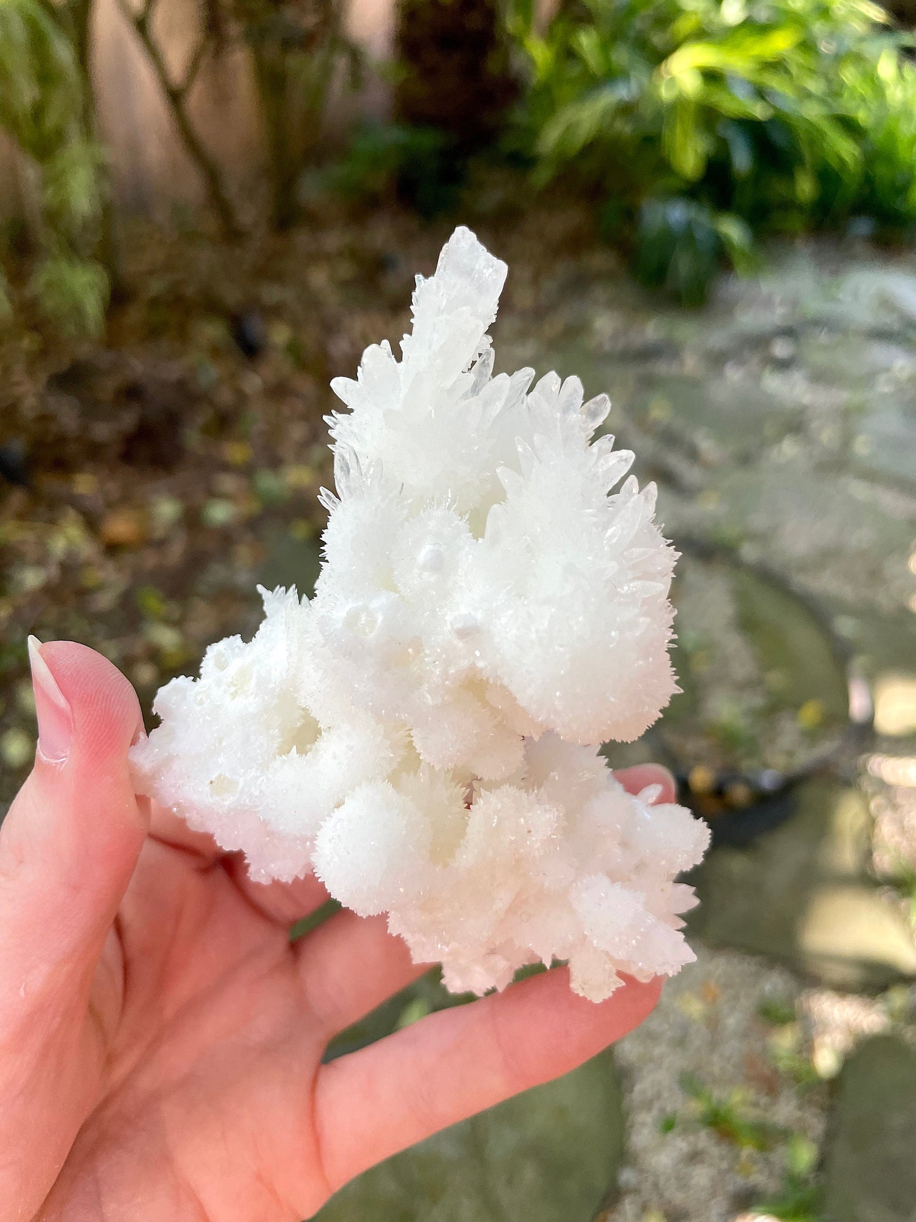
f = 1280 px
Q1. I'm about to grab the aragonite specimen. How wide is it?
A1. around 7.5 centimeters

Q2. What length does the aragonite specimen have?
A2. around 11.0 centimeters

